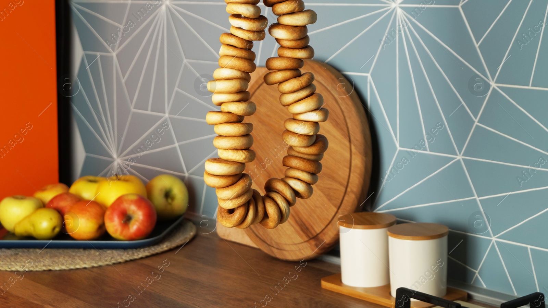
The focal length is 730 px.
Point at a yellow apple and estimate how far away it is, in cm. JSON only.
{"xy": [118, 188], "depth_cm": 127.0}
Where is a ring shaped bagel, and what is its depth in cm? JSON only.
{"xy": [249, 22], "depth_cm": 79.6}
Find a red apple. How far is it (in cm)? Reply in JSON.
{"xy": [130, 217], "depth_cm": 121.6}
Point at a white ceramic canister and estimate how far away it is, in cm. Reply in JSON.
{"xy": [419, 257], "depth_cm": 98.1}
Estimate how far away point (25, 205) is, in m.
1.25
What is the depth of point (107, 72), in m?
1.49
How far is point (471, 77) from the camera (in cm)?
101.9
